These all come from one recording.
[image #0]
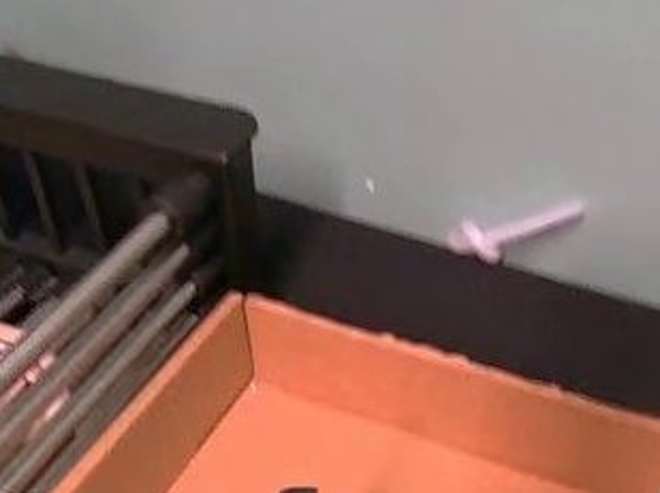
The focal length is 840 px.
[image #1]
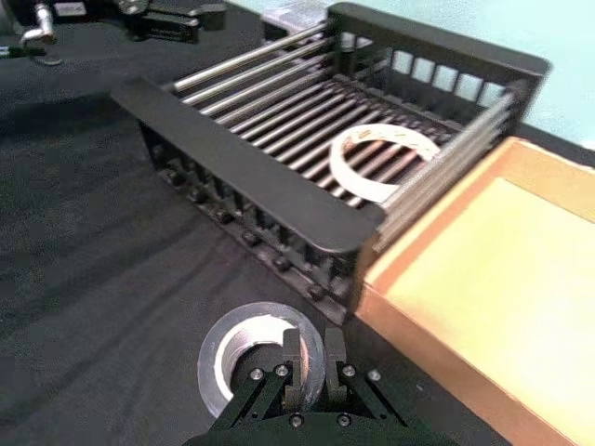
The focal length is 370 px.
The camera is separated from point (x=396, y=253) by 0.22 metres.
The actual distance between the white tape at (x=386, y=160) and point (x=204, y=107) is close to 0.17 metres.
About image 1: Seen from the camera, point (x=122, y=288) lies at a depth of 0.25 metres.
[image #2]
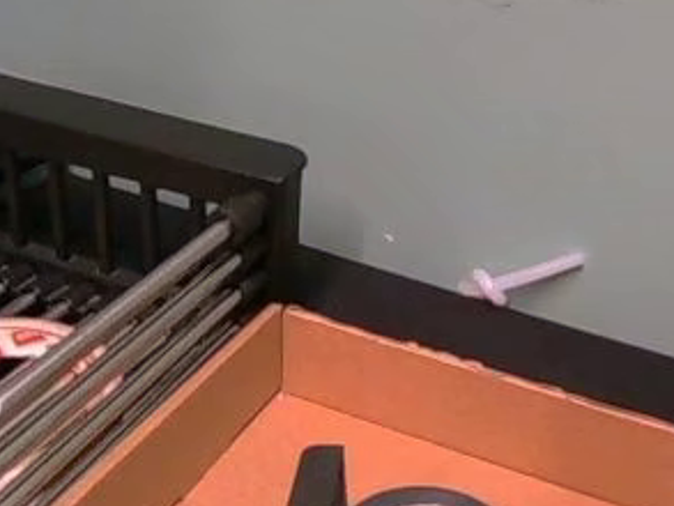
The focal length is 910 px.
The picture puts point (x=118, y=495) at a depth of 0.29 metres.
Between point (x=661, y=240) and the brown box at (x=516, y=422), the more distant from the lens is point (x=661, y=240).
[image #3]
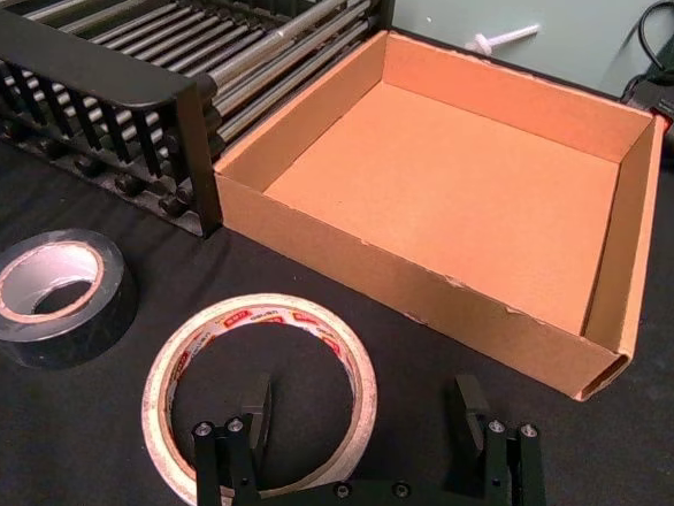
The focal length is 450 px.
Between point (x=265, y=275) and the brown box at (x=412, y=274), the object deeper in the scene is point (x=265, y=275).
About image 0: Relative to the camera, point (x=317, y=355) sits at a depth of 0.29 metres.
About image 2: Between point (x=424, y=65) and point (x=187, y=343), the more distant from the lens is point (x=424, y=65).
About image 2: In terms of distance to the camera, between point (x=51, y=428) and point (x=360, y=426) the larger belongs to point (x=360, y=426).
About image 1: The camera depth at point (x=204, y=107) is 0.32 metres.
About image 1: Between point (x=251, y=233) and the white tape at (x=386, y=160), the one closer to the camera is point (x=251, y=233).
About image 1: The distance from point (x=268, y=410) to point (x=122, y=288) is 0.15 metres.
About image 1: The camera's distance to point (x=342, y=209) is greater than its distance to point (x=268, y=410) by 0.03 metres.
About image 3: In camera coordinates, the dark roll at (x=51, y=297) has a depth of 0.22 metres.
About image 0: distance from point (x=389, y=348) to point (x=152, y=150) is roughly 0.10 metres
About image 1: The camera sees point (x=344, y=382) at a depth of 0.16 metres.
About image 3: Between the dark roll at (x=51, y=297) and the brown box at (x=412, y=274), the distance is 0.17 metres.
